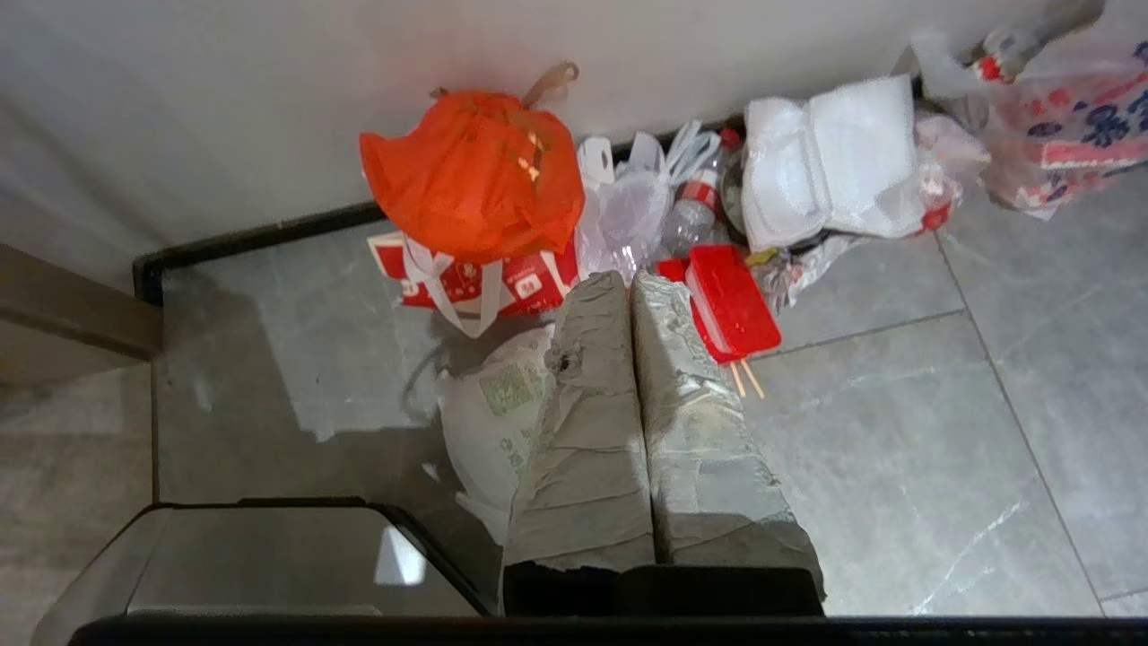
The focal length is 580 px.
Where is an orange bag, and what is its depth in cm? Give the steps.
Pixel: (476, 180)
Edge pixels: (370, 185), (576, 155)
Span in pixels = √((576 - 370)² + (185 - 155)²) = 208 px
Actual span ≈ 23.2 cm
Depth = focal length · actual span / span in pixels = 580 · 23.2 / 208 = 64.7 cm
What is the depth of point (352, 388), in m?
0.86
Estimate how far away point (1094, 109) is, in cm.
73.3
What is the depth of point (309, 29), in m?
0.58
